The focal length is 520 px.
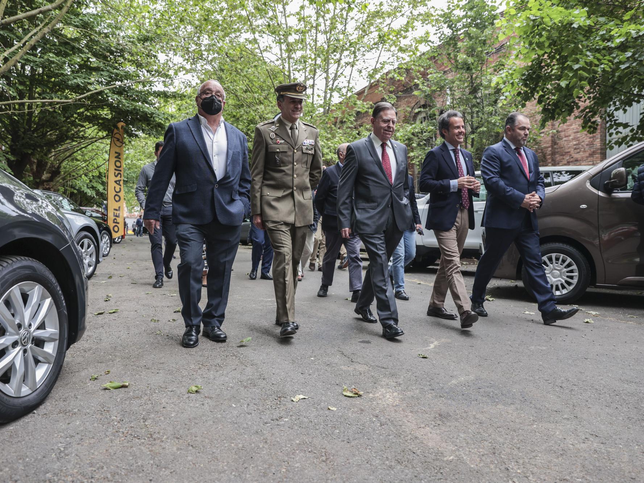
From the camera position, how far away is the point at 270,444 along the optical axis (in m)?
2.37

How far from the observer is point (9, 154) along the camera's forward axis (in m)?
17.1

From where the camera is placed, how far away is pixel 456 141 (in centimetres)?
535

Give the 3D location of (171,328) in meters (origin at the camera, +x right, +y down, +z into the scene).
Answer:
(-1.37, 0.80, 4.71)

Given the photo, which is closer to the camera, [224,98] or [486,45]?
[224,98]

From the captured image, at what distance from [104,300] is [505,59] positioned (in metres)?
9.43

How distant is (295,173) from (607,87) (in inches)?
246

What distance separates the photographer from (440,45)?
62.6 feet

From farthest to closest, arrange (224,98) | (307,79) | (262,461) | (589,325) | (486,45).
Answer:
(307,79), (486,45), (589,325), (224,98), (262,461)

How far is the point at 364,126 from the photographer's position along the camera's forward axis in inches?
861

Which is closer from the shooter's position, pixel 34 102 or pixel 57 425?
pixel 57 425

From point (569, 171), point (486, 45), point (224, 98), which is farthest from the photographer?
point (486, 45)

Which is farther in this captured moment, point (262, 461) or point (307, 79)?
point (307, 79)

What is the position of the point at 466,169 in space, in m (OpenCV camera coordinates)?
(1.53, -0.76, 5.48)

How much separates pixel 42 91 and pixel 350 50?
34.8 ft

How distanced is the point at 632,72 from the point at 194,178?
275 inches

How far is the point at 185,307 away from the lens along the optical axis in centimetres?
419

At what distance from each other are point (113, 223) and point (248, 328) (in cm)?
1547

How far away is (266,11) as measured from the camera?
18.3 metres

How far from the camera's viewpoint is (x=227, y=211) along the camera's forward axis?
13.7 ft

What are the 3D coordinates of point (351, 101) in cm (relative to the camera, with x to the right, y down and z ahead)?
(116, -554, 2042)

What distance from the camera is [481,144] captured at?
647 inches

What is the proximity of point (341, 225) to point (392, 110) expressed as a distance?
1.15 m
